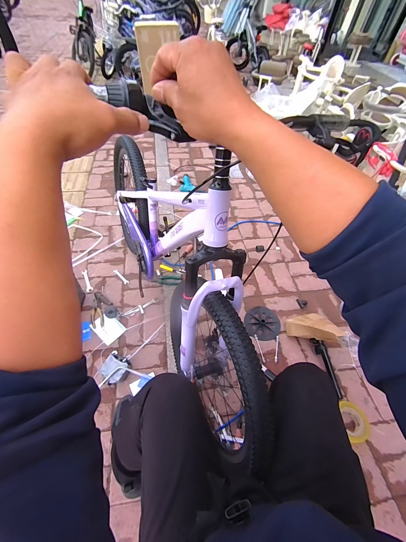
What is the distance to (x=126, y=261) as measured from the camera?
52.62 inches

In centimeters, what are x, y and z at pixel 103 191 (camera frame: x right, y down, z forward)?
(-71.3, -56.4, 173.6)

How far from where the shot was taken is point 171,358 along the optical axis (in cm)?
102.0

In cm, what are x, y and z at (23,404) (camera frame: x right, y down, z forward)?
(-10.8, 8.0, 14.6)

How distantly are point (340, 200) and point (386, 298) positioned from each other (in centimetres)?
9.4

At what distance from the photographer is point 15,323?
159 millimetres

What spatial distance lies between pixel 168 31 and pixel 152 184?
1.756 m

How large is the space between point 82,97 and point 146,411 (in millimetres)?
532

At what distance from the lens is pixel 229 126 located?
0.797 ft

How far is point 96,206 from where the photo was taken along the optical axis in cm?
161.0

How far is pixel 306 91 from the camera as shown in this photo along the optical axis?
1.765 m

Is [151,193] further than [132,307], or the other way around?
[132,307]

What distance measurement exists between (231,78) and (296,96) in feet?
6.542

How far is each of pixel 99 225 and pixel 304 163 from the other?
4.804 feet

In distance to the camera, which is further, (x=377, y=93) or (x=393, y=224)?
(x=377, y=93)

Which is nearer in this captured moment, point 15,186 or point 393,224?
point 15,186

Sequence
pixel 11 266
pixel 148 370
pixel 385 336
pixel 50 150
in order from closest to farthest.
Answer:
pixel 11 266, pixel 50 150, pixel 385 336, pixel 148 370

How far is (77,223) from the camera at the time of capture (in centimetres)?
147.0

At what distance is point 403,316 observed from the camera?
8.05 inches

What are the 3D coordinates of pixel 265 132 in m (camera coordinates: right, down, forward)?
(0.060, -0.133, 0.234)

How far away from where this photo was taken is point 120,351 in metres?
1.021

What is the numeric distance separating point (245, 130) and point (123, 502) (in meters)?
1.026

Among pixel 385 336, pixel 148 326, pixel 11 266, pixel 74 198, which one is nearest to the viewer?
pixel 11 266
